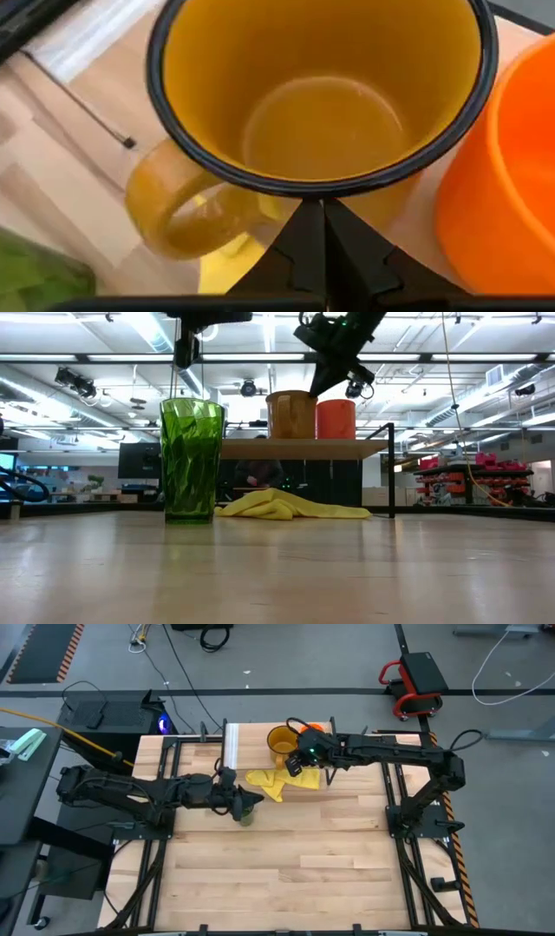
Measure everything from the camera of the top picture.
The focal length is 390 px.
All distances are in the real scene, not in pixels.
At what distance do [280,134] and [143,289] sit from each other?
0.239 m

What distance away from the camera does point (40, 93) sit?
0.455 m

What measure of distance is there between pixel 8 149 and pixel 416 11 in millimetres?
447

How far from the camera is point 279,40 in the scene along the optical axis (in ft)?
0.557

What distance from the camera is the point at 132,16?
0.275m

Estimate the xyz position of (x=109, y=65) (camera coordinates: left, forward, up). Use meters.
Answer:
(0.111, 0.259, 0.060)

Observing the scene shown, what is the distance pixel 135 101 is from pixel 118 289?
0.189m

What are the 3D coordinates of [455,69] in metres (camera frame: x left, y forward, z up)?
(-0.061, 0.130, 0.030)

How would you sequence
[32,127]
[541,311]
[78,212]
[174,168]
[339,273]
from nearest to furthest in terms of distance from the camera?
[541,311], [339,273], [174,168], [78,212], [32,127]

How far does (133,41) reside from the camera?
0.868ft

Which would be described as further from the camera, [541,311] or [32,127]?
[32,127]

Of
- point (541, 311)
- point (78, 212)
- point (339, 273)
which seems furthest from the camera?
point (78, 212)

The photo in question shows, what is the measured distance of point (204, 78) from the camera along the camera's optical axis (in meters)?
0.151

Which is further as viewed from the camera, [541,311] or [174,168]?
[174,168]

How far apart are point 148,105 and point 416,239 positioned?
17.2 cm

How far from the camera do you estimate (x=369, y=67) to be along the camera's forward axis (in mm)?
172

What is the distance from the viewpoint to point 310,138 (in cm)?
17.3

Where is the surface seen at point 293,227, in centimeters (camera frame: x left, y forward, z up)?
(-0.4, 8.5, -1.6)

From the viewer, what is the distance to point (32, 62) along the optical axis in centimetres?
47.7

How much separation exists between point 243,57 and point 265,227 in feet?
0.281

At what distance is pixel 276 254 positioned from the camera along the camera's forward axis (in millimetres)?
73

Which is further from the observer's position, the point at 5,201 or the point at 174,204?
the point at 5,201

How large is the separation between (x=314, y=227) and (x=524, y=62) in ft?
0.281
